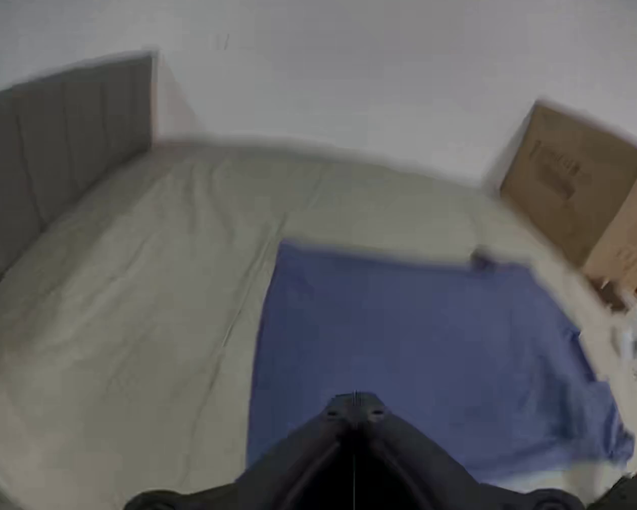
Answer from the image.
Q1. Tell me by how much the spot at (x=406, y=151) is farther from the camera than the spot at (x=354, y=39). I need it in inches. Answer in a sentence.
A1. With the spot at (x=354, y=39) set to zero depth, the spot at (x=406, y=151) sits at 10.0 inches.

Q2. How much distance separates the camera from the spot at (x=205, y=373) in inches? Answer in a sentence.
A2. The camera sees the spot at (x=205, y=373) at a depth of 12.0 inches.

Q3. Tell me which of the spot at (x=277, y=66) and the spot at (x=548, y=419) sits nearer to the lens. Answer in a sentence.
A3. Comparing the spot at (x=277, y=66) with the spot at (x=548, y=419), the nearer to the camera is the spot at (x=548, y=419).

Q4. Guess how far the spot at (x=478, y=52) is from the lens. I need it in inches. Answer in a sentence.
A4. The spot at (x=478, y=52) sits 31.0 inches from the camera.

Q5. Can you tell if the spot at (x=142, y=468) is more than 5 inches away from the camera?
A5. Yes.

